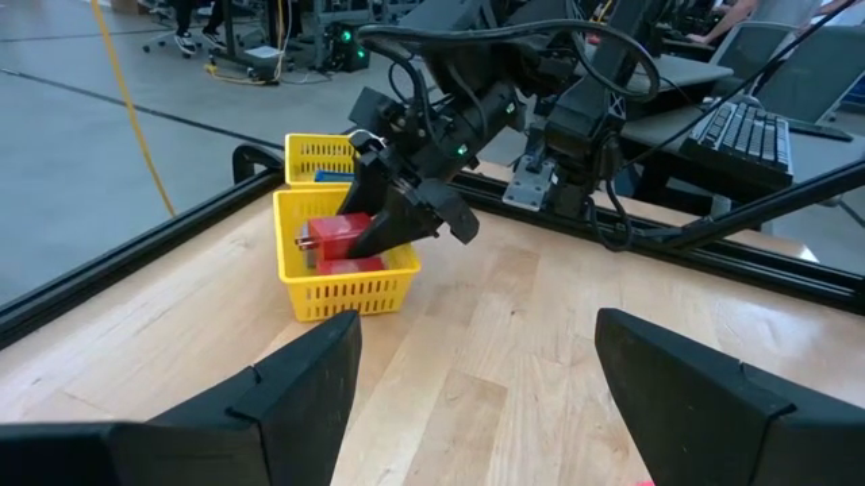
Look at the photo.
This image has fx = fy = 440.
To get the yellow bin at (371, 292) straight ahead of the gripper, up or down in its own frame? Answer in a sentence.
To aim directly at the yellow bin at (371, 292), the end effector must shift, in its own frame, down.

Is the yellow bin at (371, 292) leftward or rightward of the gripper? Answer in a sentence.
Compared with the jaws, the yellow bin at (371, 292) is off to the left.

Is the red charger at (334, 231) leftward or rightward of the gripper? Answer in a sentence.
Compared with the jaws, the red charger at (334, 231) is off to the left.

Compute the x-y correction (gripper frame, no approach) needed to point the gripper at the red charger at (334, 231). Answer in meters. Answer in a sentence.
The in-plane displacement from the gripper axis to the red charger at (334, 231) amounts to 0.100 meters to the left and 0.063 meters down.

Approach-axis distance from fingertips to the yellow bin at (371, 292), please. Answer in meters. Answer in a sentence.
The approach-axis offset between the TCP and the yellow bin at (371, 292) is 0.233 meters.

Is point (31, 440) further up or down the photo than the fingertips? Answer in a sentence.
Point (31, 440) is further down in the photo.

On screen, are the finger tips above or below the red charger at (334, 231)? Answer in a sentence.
The finger tips appear below the red charger at (334, 231) in the image.

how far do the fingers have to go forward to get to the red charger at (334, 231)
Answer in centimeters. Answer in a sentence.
Only counting the approach direction, the red charger at (334, 231) is forward of the fingertip plane by 26.9 centimeters.

